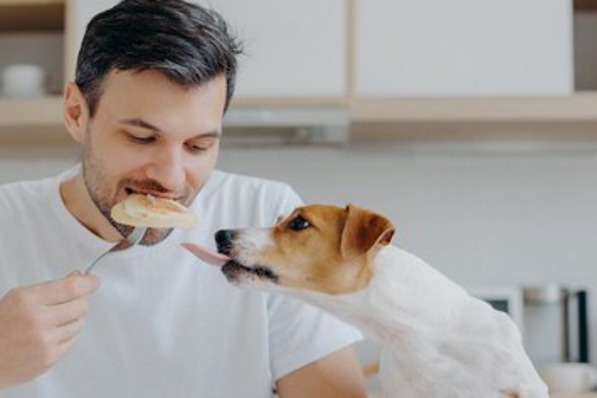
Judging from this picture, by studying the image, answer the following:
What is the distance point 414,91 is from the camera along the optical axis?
3.49 meters

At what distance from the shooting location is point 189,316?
194 cm

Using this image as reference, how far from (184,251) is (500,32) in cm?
176

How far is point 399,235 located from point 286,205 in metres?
1.80

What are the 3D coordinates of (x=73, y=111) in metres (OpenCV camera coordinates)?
(-0.30, -0.12, 1.95)

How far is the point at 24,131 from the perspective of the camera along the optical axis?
11.8 ft

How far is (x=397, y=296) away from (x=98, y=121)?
0.47 meters

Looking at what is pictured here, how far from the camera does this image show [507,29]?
3521 millimetres

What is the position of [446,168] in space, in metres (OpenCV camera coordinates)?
(0.39, -0.08, 3.81)

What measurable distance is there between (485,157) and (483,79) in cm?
36

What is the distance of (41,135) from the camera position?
3.63 metres

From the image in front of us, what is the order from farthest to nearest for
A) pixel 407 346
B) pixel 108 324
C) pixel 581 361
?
pixel 581 361 > pixel 108 324 > pixel 407 346

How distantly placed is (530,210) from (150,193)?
6.97 feet

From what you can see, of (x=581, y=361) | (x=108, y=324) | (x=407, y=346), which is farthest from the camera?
(x=581, y=361)

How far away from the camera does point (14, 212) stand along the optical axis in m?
1.99

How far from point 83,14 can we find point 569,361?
1.47 metres

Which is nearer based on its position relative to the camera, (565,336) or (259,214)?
(259,214)

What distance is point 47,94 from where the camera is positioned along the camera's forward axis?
144 inches

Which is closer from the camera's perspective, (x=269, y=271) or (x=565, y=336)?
(x=269, y=271)

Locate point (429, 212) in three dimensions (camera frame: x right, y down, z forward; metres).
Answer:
(0.34, 0.03, 3.80)

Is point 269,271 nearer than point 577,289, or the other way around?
point 269,271

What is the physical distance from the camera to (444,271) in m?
3.78

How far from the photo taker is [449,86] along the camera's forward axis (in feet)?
11.5
